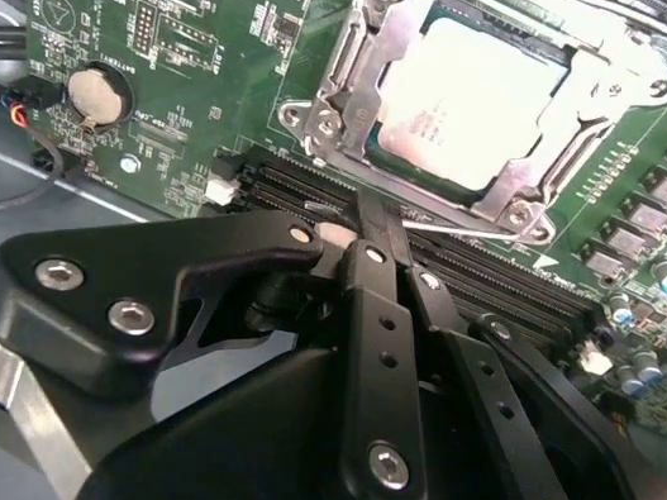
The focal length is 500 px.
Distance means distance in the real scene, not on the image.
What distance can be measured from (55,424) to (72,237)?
2.8 cm

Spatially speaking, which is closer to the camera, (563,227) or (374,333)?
(374,333)

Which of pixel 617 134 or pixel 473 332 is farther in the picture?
pixel 617 134

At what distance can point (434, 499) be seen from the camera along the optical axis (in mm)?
70

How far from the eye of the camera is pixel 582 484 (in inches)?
3.65

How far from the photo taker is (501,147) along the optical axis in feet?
0.506

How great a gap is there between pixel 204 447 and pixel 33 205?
0.163 meters

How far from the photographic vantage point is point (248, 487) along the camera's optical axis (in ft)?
0.198

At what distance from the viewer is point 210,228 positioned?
0.097 m

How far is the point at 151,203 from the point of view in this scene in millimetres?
205

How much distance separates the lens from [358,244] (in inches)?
4.72

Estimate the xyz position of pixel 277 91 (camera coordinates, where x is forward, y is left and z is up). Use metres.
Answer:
(0.167, 0.019, 0.053)

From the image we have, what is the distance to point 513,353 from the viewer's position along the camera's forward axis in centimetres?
11.1

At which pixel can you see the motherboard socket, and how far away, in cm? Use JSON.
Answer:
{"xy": [349, 65], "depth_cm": 15.1}

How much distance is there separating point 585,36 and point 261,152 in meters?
0.106

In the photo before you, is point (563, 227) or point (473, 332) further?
point (563, 227)

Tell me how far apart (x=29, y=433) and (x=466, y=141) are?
0.133 meters

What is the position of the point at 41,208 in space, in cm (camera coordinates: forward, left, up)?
(18.8, 11.0, 1.6)
